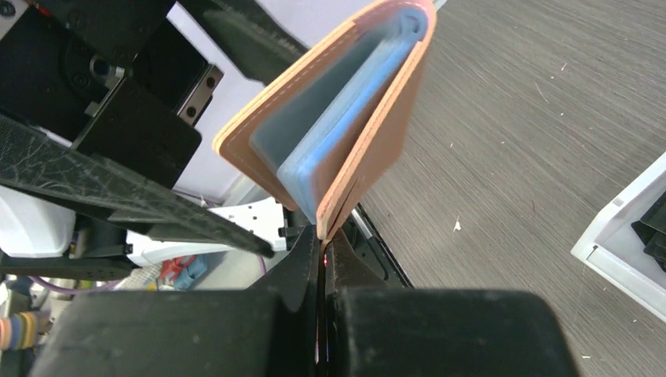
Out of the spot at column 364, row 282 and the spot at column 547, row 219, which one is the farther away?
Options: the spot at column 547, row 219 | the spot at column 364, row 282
the spot at column 547, row 219
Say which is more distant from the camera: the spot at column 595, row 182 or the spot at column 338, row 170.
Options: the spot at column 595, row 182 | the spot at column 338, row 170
the spot at column 595, row 182
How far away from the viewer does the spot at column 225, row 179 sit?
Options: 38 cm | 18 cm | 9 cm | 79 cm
79 cm
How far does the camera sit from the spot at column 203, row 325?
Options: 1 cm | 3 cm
3 cm
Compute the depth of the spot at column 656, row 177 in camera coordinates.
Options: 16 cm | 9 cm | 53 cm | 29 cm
29 cm
